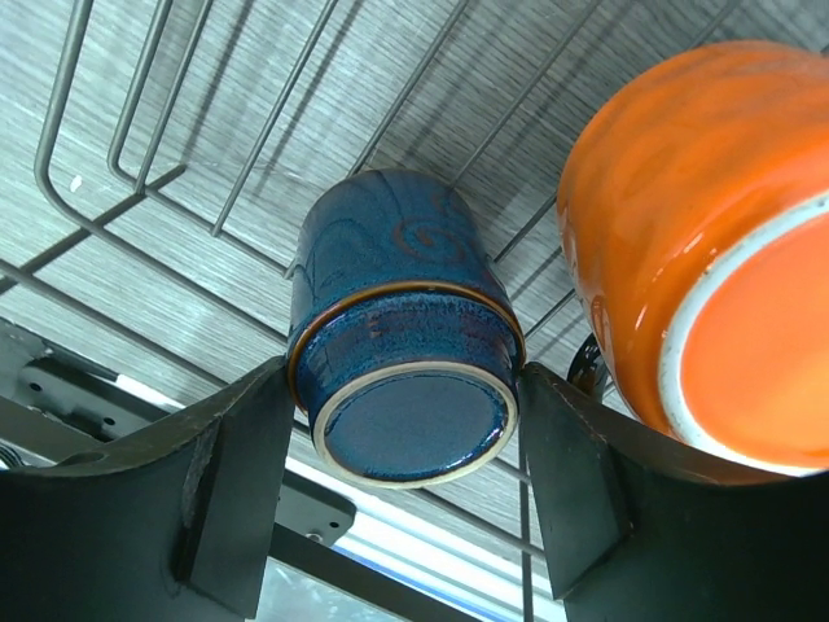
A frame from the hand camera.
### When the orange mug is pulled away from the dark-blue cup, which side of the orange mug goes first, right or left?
right

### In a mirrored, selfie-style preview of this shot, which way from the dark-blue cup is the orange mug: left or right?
left

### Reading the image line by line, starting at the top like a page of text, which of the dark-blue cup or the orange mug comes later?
the dark-blue cup

